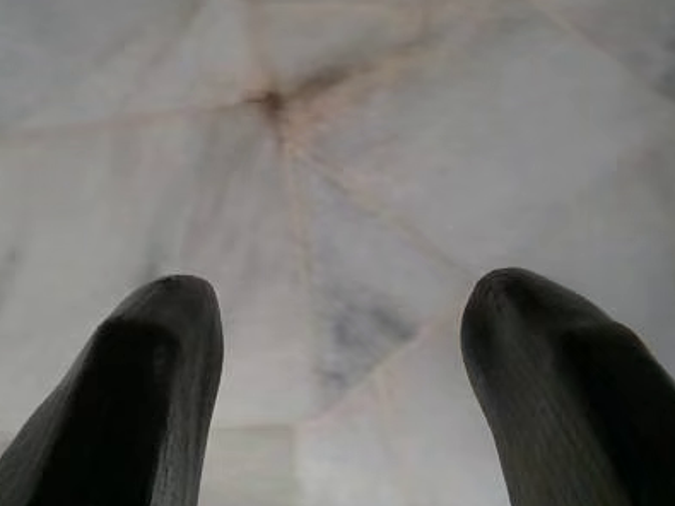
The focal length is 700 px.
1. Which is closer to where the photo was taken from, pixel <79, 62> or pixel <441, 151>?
pixel <441, 151>
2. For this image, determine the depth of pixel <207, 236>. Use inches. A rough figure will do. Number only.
28
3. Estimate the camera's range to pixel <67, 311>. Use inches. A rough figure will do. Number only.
30
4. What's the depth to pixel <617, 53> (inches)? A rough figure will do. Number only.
26
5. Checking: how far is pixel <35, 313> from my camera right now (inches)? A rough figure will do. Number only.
30
